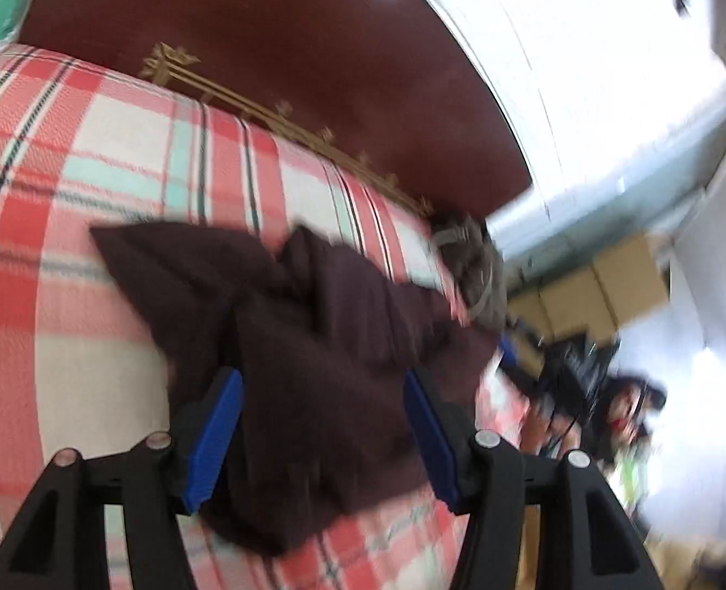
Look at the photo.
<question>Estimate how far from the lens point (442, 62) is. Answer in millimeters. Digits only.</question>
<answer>331</answer>
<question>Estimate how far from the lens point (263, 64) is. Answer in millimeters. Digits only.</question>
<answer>275</answer>
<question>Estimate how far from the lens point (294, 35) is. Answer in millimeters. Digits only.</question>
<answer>260</answer>
